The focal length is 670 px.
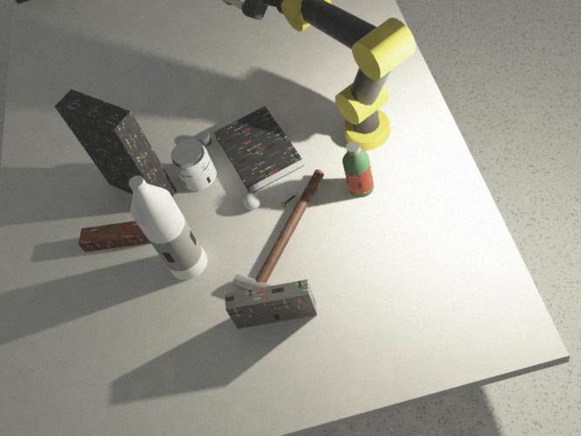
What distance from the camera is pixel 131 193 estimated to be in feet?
5.59

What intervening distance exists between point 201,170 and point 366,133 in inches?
15.87

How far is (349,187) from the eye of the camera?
1542mm

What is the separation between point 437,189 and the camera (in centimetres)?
152.4

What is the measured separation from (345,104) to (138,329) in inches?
26.89

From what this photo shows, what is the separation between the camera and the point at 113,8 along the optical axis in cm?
218.9

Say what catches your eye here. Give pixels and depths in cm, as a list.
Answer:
- book (258, 150): 166.9 cm
- hammer (282, 238): 150.6 cm
- box (271, 304): 135.2 cm

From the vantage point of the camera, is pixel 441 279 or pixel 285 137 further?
pixel 285 137

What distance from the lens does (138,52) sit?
6.665 ft

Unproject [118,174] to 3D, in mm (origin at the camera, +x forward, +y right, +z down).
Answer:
(1641, -417, -106)

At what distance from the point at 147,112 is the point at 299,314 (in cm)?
79.8

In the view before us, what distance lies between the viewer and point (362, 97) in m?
1.48

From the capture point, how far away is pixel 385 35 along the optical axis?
1.30 metres

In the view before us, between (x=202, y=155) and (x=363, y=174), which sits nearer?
(x=363, y=174)

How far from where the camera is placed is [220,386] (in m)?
1.36

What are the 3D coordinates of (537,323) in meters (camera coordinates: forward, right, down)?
(1.299, 0.476, 0.203)

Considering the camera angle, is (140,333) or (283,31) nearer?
(140,333)

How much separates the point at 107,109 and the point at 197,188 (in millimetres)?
300
